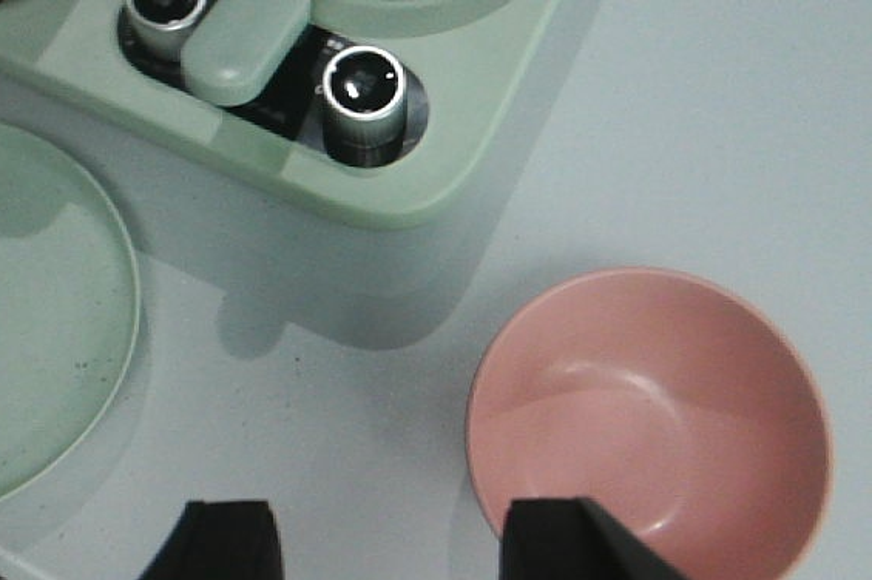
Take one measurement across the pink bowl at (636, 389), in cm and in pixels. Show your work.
True size ≈ 14.1 cm
Opposite edges: (480, 367), (829, 478)
Size in the image = √((829 − 480)² + (478 − 367)²) = 366 px
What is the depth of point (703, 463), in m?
0.324
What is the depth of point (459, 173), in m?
0.310
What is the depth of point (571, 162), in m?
0.376
